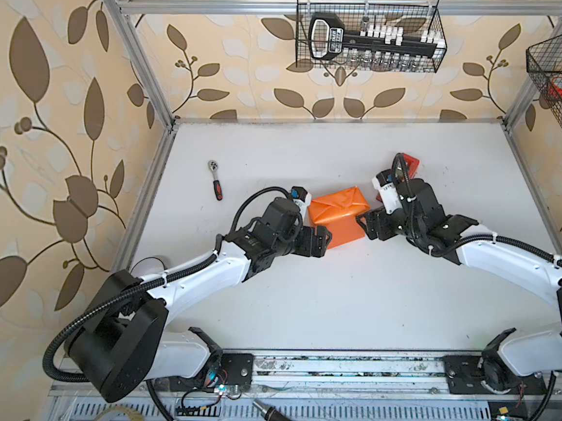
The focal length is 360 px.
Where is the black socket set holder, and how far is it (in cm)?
(327, 36), 85.2 cm
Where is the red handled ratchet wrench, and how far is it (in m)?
(213, 166), 1.088 m
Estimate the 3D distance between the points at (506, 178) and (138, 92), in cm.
115.2
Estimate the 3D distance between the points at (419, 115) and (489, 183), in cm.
32.6
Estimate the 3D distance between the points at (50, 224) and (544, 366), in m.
0.945
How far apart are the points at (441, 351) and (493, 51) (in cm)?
82.2
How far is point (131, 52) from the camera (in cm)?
102.4
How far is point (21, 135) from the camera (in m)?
0.665
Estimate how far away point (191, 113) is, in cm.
125.0
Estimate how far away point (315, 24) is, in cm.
82.6
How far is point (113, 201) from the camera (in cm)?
96.4
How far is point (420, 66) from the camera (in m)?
0.901
